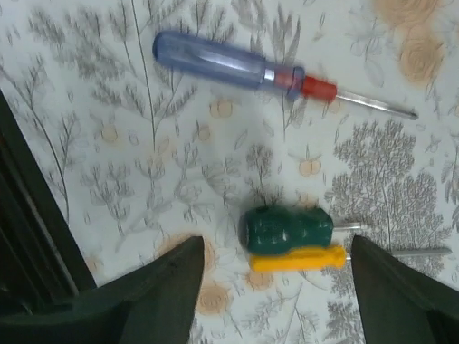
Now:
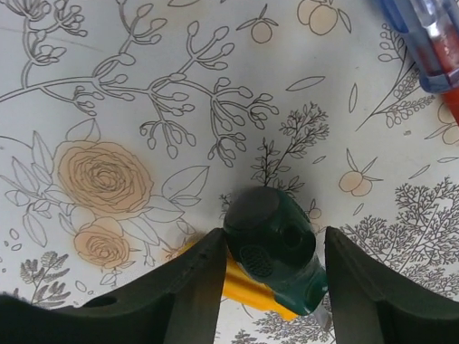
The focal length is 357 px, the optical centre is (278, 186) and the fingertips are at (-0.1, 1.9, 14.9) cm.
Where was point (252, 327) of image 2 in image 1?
[332, 296]
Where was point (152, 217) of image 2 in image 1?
[223, 263]
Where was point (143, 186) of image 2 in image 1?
[209, 249]
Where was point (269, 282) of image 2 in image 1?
[296, 244]
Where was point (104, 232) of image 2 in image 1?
[205, 289]
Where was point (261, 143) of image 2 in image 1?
[245, 183]
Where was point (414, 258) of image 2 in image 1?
[384, 183]
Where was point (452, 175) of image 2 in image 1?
[355, 124]
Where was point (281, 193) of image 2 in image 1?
[275, 201]
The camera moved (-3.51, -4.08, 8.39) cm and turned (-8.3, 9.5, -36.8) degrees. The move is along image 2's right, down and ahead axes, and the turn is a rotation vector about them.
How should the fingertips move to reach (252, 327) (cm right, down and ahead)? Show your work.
Match in image 1: (332, 296)
Lens distortion: small
Corrected for the turn = (332, 296) rotated by (8.3, -9.5, 36.8) degrees = (217, 237)
Parallax in y = 237 - 327 = -90 px
Pixels from centre = 237 - 186 = 51 px
Depth = (focal length · move down - pixels from centre · move ahead) / parallax = (357 · (-4.08) - 51 · 8.39) / (-90) = (-1456.56 - 427.89) / (-90) = -1884.45 / (-90) = 20.9 cm
Right of the camera = (x - centre x) · depth / focal length = (252 - 278) · 20.9 / 357 = -1.5 cm
Down from the camera = (y - centre y) · depth / focal length = (327 - 186) · 20.9 / 357 = 8.3 cm
From the fingertips = (right, down, depth) - fingertips = (-1.5, 8.3, 20.9) - (-0.1, 1.9, 14.9) = (-1.4, 6.4, 6.0) cm
Would closing now pinch that exact spot? no
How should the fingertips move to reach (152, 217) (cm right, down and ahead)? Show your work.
Match in image 1: (223, 263)
Lens distortion: small
Corrected for the turn = (223, 263) rotated by (8.3, -9.5, 36.8) degrees = (144, 147)
Parallax in y = 147 - 217 = -70 px
Pixels from centre = 147 - 186 = -39 px
Depth = (focal length · move down - pixels from centre · move ahead) / parallax = (357 · (-4.08) - (-39) · 8.39) / (-70) = (-1456.56 - (-327.21)) / (-70) = -1129.35 / (-70) = 16.1 cm
Right of the camera = (x - centre x) · depth / focal length = (152 - 278) · 16.1 / 357 = -5.7 cm
Down from the camera = (y - centre y) · depth / focal length = (217 - 186) · 16.1 / 357 = 1.4 cm
From the fingertips = (right, down, depth) - fingertips = (-5.7, 1.4, 16.1) - (-0.1, 1.9, 14.9) = (-5.6, -0.5, 1.2) cm
Would closing now pinch that exact spot? no
